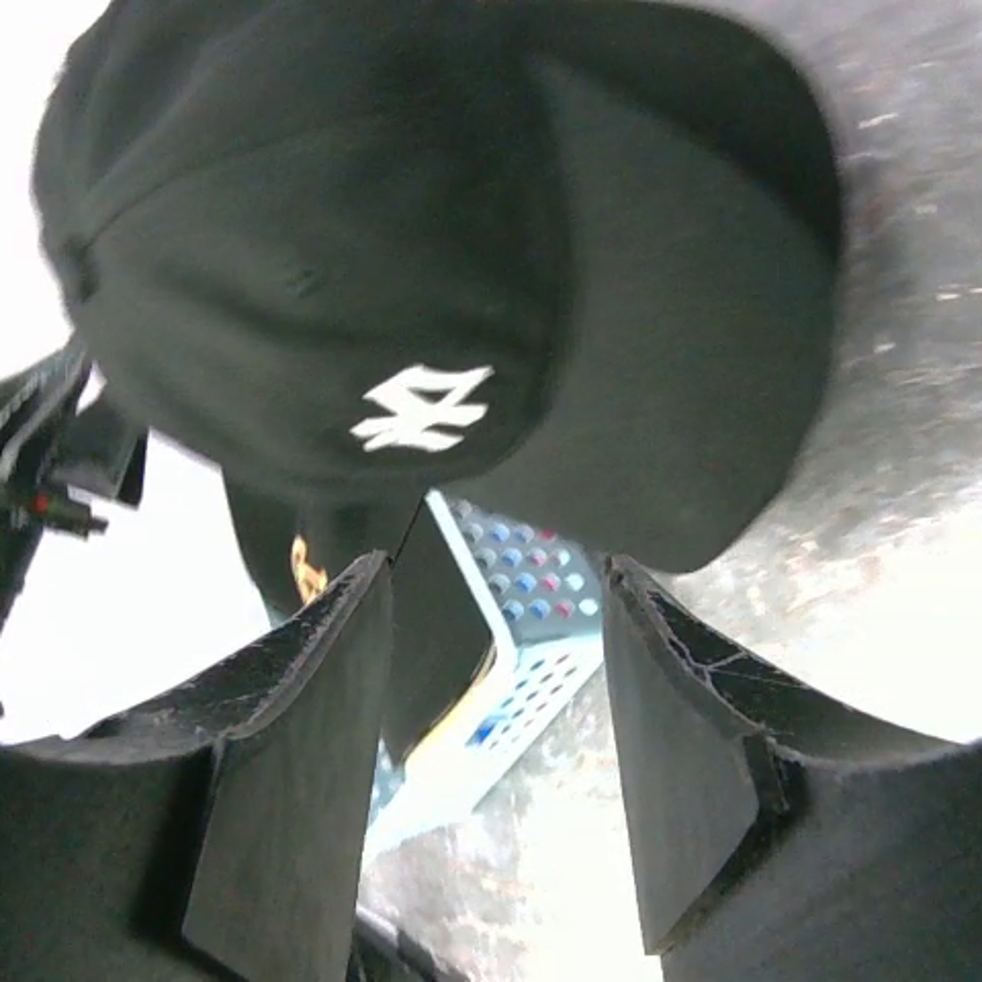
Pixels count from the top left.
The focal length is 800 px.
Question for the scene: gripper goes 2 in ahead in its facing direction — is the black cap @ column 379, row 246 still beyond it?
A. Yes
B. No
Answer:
A.
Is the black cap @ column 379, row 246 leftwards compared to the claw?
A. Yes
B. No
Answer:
A.
